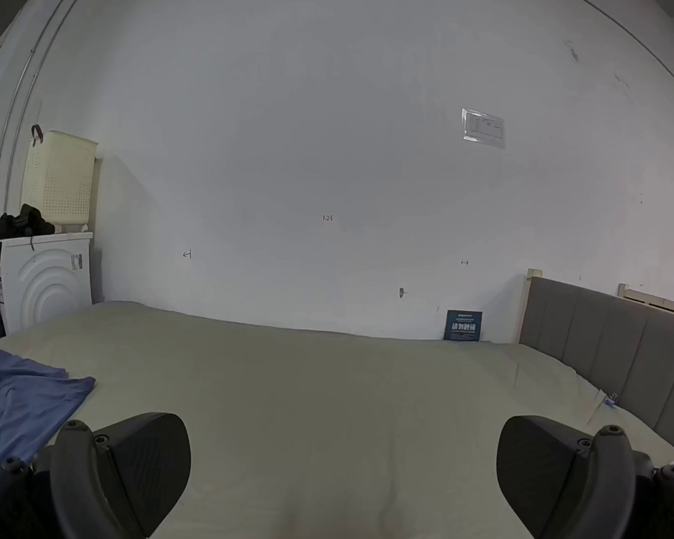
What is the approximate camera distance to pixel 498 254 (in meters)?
1.115

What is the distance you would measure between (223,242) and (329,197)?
1.644 ft

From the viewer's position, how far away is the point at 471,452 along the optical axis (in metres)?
0.411

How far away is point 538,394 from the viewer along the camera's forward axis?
1.914ft

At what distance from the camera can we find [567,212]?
3.519 feet

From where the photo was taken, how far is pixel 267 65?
3.535 ft

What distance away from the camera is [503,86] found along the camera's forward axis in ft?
3.380

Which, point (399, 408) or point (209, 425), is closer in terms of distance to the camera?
point (209, 425)

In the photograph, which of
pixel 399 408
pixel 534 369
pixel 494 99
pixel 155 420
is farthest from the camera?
pixel 494 99

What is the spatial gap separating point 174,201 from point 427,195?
1.155 m

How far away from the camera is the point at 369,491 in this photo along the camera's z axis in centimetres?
33.7

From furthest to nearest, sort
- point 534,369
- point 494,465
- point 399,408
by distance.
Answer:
point 534,369, point 399,408, point 494,465

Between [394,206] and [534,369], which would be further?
[394,206]

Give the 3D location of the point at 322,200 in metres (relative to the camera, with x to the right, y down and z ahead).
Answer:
(-0.060, -0.288, 1.131)

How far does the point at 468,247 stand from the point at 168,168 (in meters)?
1.449

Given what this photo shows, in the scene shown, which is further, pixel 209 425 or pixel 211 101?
pixel 211 101

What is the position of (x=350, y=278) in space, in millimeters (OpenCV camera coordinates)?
(55, 38, 1155)

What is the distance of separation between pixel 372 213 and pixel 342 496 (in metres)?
0.997

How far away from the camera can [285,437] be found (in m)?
0.452

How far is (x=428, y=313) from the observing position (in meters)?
1.154

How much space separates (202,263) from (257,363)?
2.109 ft

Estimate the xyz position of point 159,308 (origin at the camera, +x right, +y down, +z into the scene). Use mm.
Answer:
(-903, 188, 1215)

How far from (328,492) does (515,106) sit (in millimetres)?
1632
